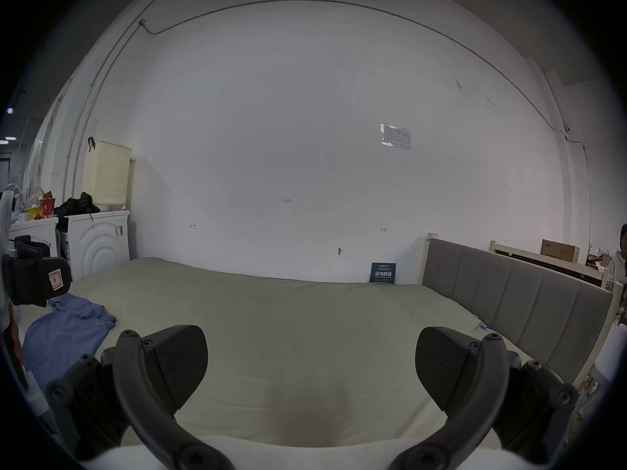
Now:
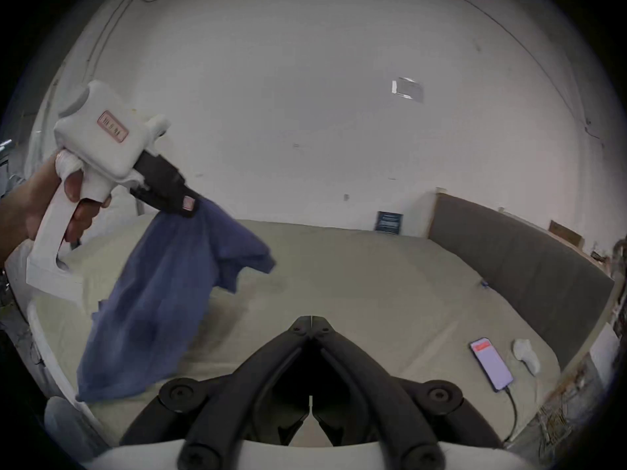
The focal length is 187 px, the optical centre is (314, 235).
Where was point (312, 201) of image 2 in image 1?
[304, 256]
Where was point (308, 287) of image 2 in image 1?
[305, 353]
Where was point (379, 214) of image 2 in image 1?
[374, 265]
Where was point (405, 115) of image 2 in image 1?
[393, 164]
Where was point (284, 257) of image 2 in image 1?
[279, 319]
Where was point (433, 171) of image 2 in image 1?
[423, 217]
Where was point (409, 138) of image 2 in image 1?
[398, 187]
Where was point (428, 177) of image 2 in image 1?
[418, 223]
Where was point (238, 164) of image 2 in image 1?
[230, 218]
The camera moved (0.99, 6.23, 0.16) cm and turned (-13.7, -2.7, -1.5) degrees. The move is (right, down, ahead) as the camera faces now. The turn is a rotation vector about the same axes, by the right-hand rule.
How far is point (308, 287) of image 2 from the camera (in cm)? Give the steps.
Match in image 1: (305, 353)
Lens distortion: too large to triangulate
Depth ~ 52.8 cm
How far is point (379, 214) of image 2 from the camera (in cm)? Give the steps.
Match in image 1: (374, 265)
Lens distortion: small
With the camera's turn undone = (374, 265) rotated by (13.7, 2.7, 1.5) degrees = (383, 222)
Shift in y = 222 - 214 = 8 px, too small to triangulate
Depth ~ 114.6 cm
